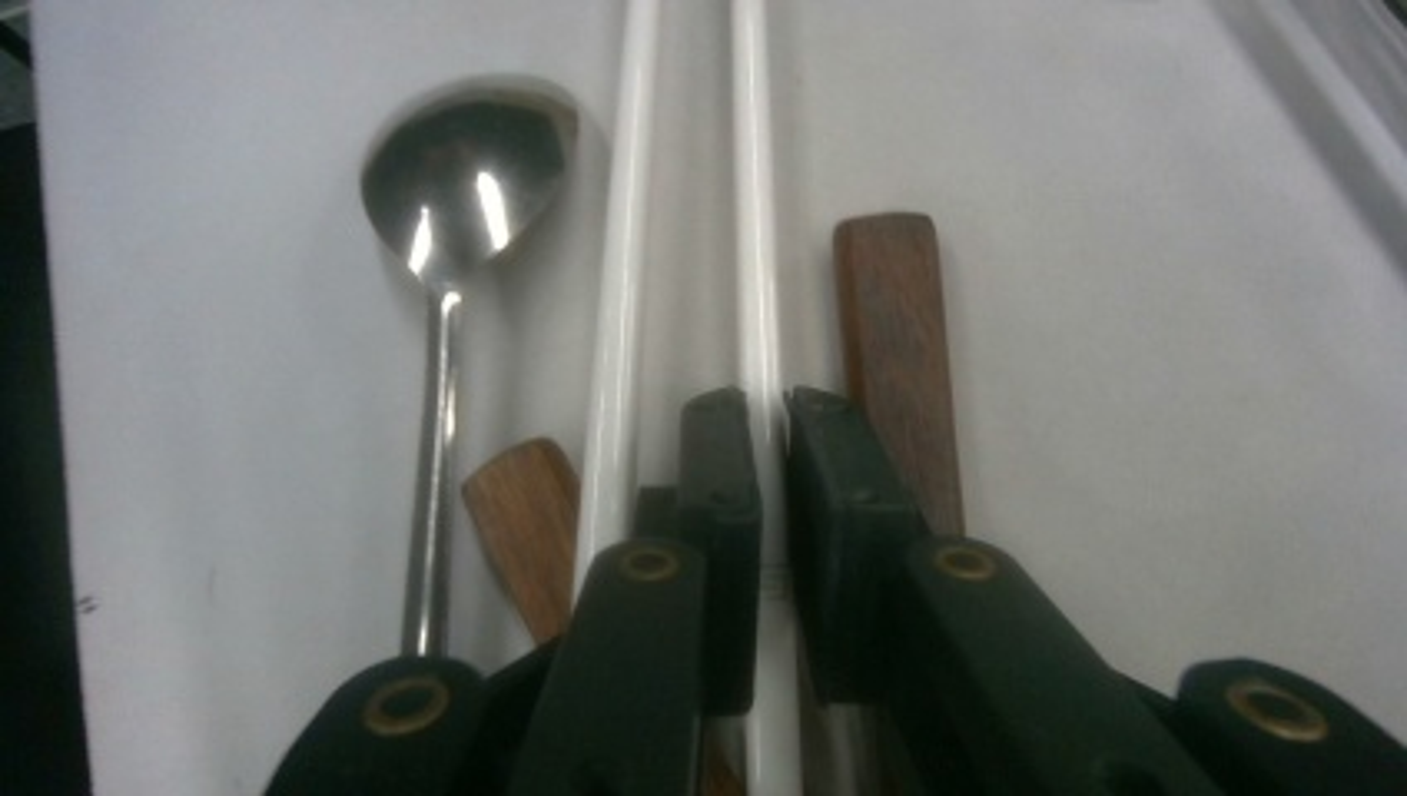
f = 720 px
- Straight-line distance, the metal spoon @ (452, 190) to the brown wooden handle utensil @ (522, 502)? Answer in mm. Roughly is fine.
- The distance of the metal spoon @ (452, 190) from the brown wooden handle utensil @ (522, 502) is about 53 mm.
